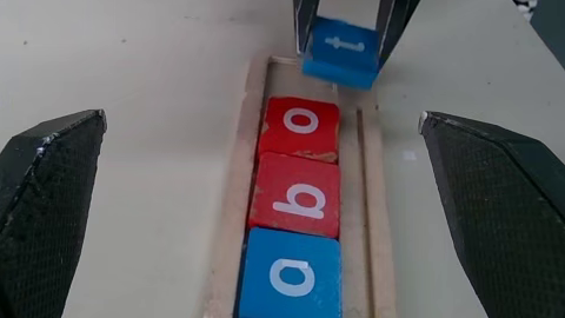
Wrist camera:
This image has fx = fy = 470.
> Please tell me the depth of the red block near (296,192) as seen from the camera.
16.6 centimetres
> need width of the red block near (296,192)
3.0 centimetres
